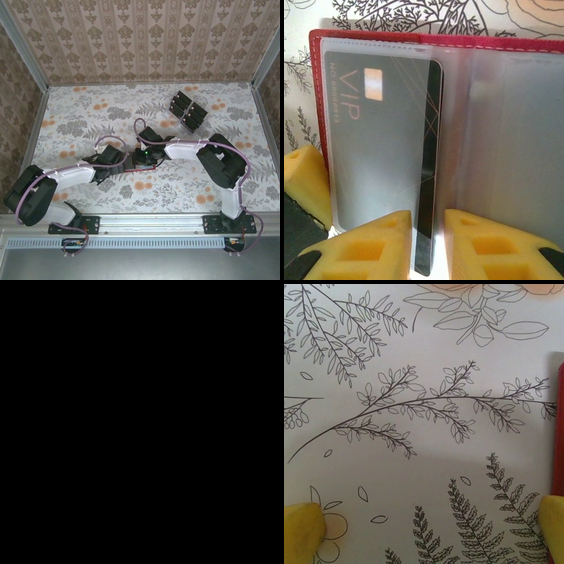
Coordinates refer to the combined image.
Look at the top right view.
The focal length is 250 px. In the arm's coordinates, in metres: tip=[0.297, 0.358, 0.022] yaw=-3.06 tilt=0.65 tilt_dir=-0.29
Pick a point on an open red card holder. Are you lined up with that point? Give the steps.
Open red card holder: at (318, 86)
Spot straight below the gripper: (431, 217)
Gap right in the image ≈ -0.059 m
Gap up in the image ≈ 0.048 m
Image right, in the arm's axes = (cos(yaw), sin(yaw)) = (cos(-3.06), sin(-3.06)) = (-0.997, -0.082)
Image up, in the arm's axes = (-sin(yaw), cos(yaw)) = (0.082, -0.997)
Move = gap right × image right + gap up × image up = -0.059 × (-0.997, -0.082) + 0.048 × (0.082, -0.997) = (0.063, -0.043) m
New position = tip + move = (0.297, 0.358) + (0.063, -0.043) = (0.360, 0.315) m
Distance to move = √(0.063² + (-0.043)²) = 0.076 m
Lined up (within 0.02 m)? 0.076 ≥ 0.02, so no
